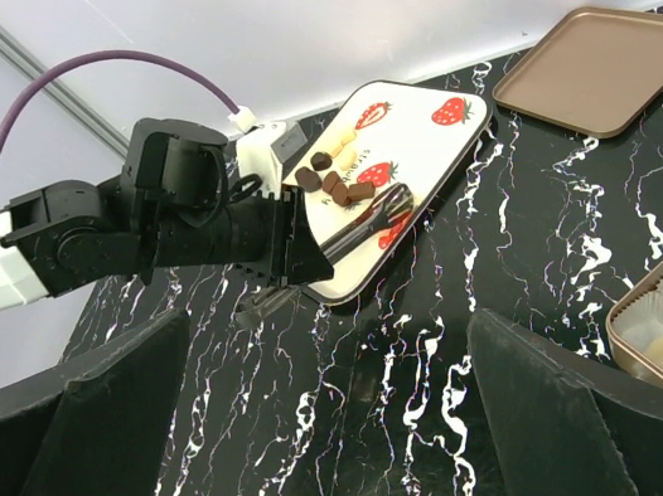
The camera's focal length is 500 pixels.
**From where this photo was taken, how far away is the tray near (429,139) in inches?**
27.1 inches

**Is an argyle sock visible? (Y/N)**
N

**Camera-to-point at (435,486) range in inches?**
17.3 inches

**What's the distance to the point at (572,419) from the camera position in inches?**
3.3 inches

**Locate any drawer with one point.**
This photo doesn't show any drawer.

